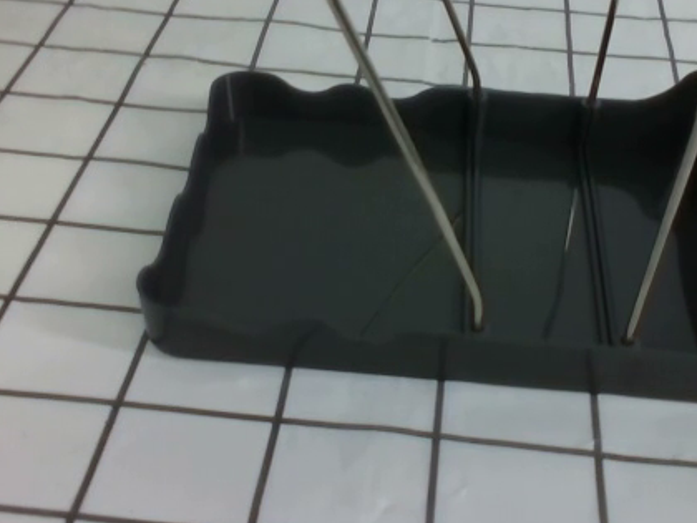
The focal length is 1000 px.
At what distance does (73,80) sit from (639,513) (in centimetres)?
30.0

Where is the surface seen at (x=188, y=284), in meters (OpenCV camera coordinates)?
(-0.054, 0.008, 0.342)

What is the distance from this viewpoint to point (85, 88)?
17.31 inches

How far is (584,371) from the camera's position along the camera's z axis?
300 millimetres

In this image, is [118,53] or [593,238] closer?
[593,238]

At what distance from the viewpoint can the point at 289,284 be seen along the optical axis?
0.344m

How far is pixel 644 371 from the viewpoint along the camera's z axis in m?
0.298

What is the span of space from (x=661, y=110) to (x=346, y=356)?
17.4 cm

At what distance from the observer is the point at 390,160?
1.300ft

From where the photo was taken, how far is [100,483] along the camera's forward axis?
28.1cm

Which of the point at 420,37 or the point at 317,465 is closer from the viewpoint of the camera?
the point at 317,465

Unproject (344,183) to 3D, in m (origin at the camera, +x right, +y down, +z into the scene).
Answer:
(-0.002, -0.030, 0.386)

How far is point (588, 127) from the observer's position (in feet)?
1.293

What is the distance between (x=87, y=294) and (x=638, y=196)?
206 millimetres

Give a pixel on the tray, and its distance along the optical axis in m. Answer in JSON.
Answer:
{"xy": [291, 200], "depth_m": 0.378}

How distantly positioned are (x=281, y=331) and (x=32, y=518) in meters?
0.084

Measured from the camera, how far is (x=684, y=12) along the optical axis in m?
0.498

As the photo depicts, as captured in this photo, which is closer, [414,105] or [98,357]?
[98,357]
